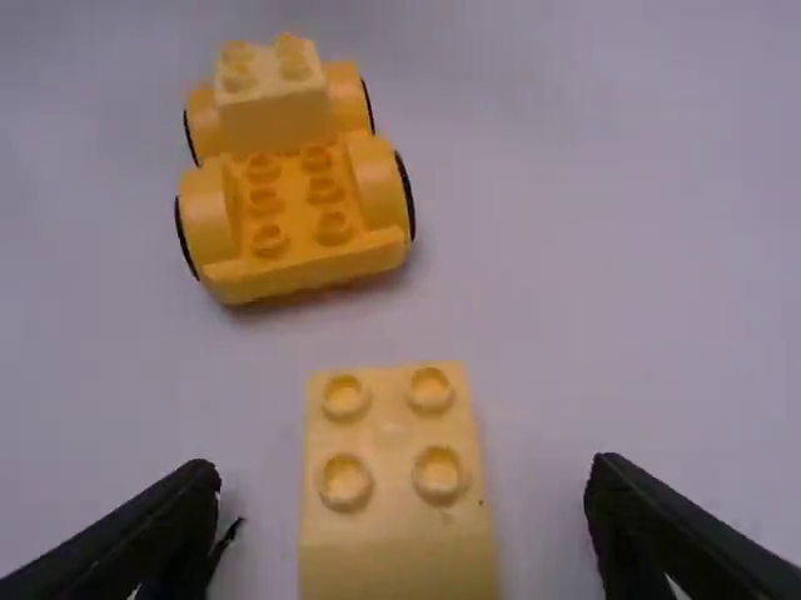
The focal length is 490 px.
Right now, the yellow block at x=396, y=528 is 14 mm from the gripper tips.
